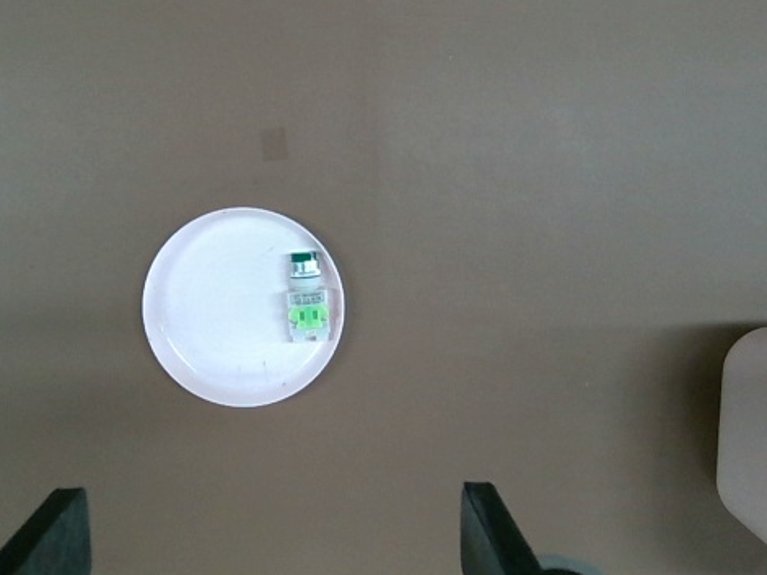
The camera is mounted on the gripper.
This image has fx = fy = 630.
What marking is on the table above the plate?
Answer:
There is a small, slightly darker square mark on the table.
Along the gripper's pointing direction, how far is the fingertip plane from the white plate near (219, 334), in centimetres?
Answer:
42.7 cm from the fingertips.
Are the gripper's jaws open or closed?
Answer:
The gripper's jaws are open.
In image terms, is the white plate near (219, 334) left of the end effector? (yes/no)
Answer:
yes
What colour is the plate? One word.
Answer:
White
